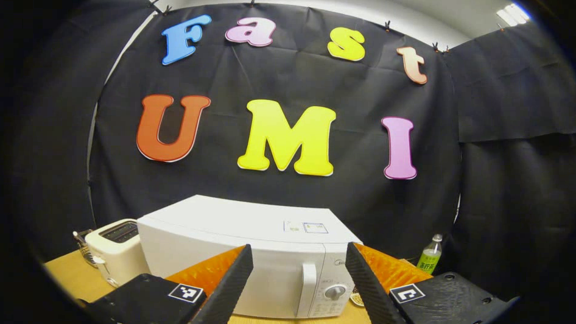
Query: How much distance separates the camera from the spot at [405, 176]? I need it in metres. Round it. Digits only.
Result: 0.65
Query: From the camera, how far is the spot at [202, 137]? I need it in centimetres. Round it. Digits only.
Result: 64
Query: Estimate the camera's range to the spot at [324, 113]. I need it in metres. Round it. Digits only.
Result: 0.69
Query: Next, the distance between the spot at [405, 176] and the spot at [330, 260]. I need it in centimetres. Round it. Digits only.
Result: 57
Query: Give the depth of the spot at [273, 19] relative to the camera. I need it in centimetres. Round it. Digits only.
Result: 69
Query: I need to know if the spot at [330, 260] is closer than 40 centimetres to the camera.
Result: yes
